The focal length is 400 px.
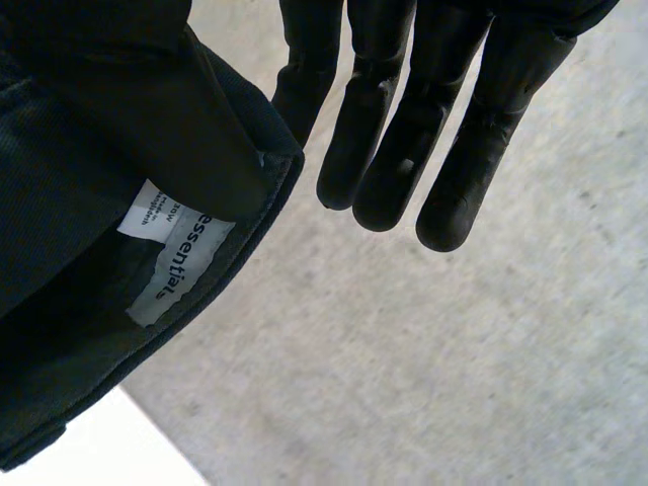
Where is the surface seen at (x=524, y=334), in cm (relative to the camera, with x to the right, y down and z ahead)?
(35.5, 16.5, 68.7)

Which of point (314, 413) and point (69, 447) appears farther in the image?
point (314, 413)

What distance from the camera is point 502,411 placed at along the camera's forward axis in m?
0.678

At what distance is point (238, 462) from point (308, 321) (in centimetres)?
28.4

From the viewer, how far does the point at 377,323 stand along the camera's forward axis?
0.718 metres

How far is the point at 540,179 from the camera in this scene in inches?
28.11

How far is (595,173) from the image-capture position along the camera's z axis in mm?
704

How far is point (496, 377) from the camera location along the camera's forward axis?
685mm

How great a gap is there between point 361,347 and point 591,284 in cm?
41.4

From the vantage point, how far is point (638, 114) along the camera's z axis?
0.707 m

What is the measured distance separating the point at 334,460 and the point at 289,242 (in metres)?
0.397

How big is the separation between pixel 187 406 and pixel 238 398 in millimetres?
99

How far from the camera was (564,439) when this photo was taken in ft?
2.173

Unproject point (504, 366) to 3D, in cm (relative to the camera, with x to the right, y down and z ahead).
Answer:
(31.9, 21.9, 68.6)

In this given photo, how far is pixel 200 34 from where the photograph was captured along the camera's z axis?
818 millimetres

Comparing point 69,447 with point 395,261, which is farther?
point 395,261
